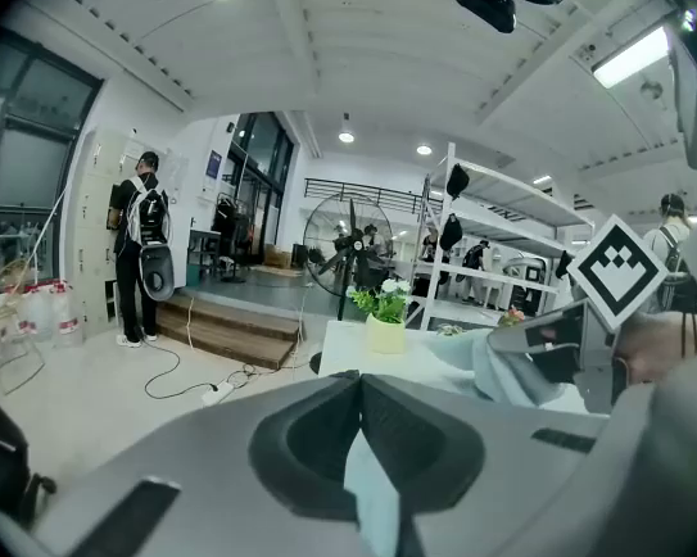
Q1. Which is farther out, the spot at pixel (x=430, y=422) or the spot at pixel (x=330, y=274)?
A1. The spot at pixel (x=330, y=274).

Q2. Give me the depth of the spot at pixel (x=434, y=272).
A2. 1.33 m.

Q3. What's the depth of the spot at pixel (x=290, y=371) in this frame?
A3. 1.43 m.

